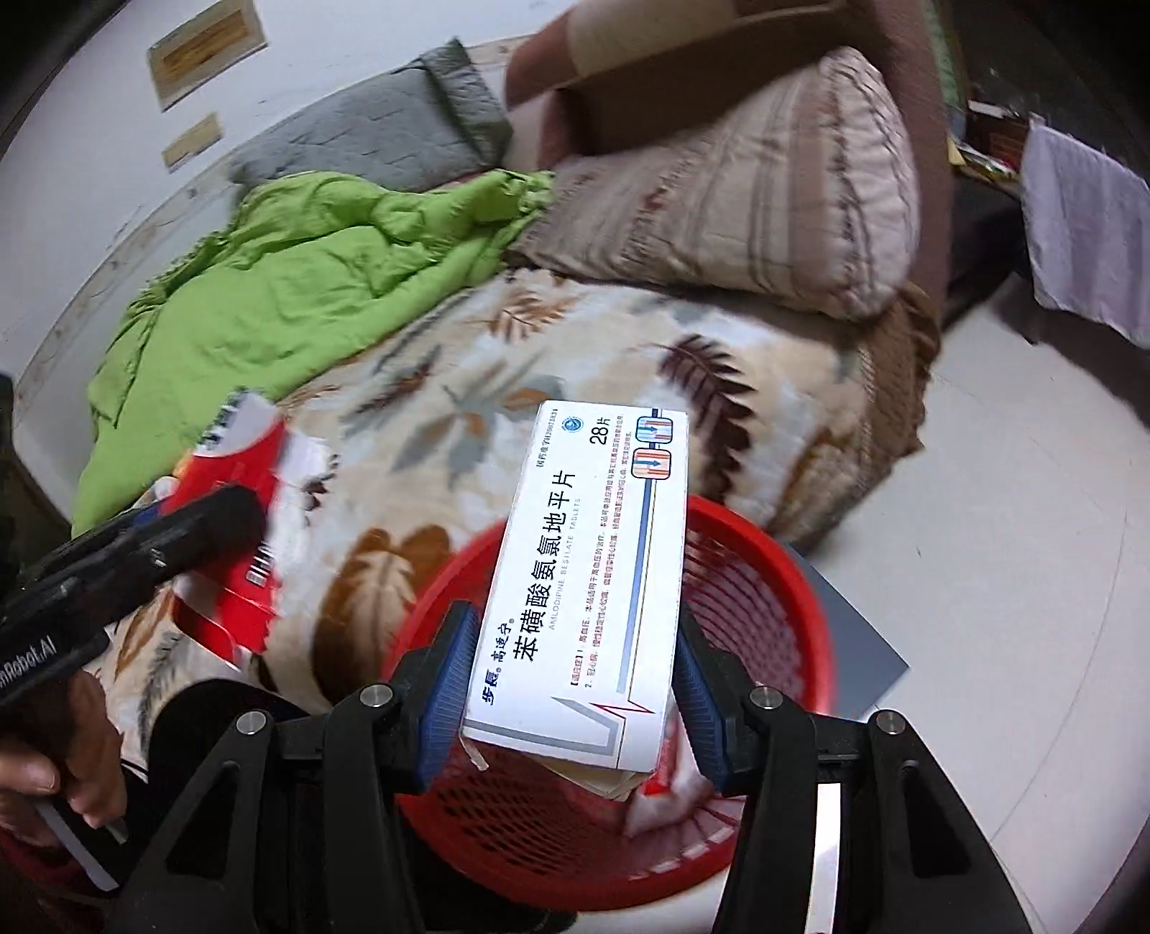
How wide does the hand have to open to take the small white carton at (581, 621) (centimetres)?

4.8 centimetres

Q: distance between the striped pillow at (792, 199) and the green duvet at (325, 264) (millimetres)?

784 millimetres

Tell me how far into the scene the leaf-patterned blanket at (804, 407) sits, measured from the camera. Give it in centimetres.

30.7 centimetres

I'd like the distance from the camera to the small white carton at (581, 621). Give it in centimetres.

10.5 centimetres

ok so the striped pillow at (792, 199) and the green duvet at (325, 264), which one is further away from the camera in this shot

the green duvet

